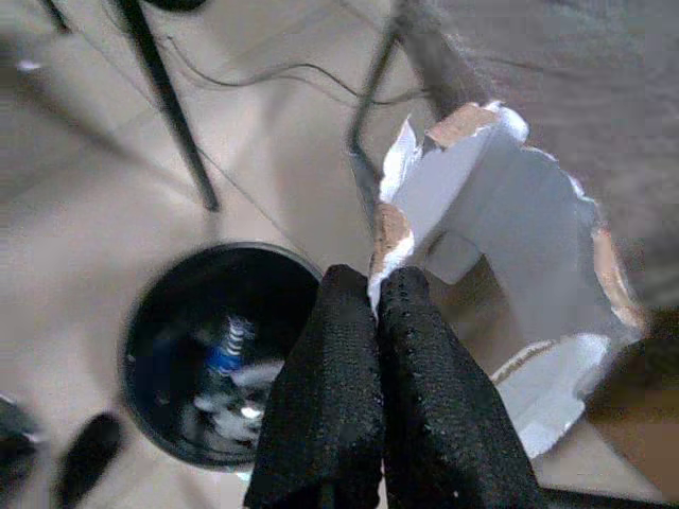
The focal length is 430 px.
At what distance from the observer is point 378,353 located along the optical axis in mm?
68

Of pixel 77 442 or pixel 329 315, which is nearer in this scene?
pixel 329 315

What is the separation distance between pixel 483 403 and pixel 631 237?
13.21 inches

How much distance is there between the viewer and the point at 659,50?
39.8 centimetres

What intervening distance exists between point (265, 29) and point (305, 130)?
0.268m

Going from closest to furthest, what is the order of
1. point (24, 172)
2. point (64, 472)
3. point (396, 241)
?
point (396, 241) < point (64, 472) < point (24, 172)

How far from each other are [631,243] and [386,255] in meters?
0.325

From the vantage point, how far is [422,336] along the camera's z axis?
2.66 inches

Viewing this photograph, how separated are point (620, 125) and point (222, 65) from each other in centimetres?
75.2

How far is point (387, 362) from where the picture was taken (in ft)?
0.225

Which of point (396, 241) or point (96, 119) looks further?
point (96, 119)

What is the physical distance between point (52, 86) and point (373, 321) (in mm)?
1020

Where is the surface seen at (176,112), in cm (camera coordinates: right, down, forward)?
(-21.3, -17.6, 55.5)

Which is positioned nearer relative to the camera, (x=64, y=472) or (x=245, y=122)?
(x=64, y=472)

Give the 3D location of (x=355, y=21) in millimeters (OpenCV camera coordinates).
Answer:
(32, -495, 934)

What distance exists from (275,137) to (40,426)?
597 millimetres

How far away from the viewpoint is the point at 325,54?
2.945 ft

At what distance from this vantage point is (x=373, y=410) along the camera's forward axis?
57 millimetres

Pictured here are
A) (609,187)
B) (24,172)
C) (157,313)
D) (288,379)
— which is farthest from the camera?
(24,172)

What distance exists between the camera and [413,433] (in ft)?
0.190

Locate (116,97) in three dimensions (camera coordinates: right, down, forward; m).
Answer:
(-0.444, -0.300, 0.845)

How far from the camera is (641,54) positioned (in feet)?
1.296

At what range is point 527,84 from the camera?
0.372 m
